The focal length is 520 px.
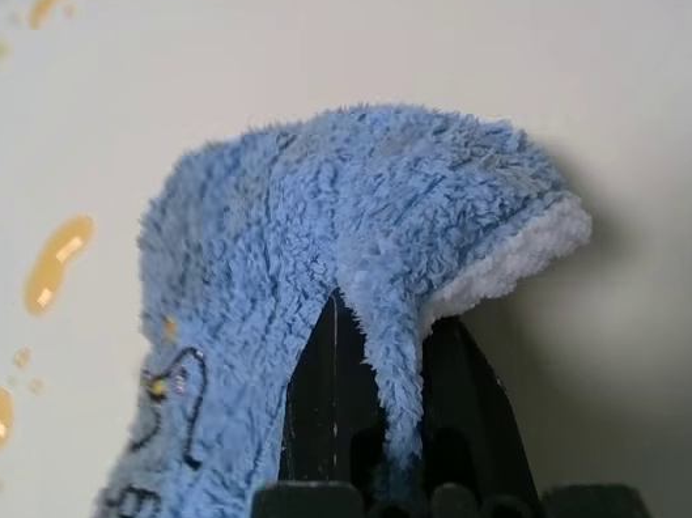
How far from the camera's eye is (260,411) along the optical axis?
0.359 feet

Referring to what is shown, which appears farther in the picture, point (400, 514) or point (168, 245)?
point (168, 245)

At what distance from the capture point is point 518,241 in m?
0.100

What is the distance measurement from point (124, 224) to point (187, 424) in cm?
8.1

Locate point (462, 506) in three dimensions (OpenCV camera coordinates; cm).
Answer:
(1.4, 2.9, 6.1)

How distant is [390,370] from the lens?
3.33 inches

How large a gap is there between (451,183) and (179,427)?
80mm

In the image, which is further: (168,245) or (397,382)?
(168,245)

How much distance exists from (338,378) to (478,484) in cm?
2.7

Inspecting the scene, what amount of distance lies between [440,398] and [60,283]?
0.144 meters

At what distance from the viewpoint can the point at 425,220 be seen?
0.098 metres

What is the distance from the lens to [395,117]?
11.7 centimetres

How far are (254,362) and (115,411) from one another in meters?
0.063

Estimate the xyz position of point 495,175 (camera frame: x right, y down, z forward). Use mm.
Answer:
(29, -16, 101)

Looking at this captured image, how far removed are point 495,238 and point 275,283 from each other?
0.048m

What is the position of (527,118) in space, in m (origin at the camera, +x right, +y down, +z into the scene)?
(0.045, -0.035, 0.128)

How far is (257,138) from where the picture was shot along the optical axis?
0.130m

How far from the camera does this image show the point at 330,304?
0.102 meters

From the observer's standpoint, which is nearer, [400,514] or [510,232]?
[400,514]

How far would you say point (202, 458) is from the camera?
0.109m

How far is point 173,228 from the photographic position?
0.130m
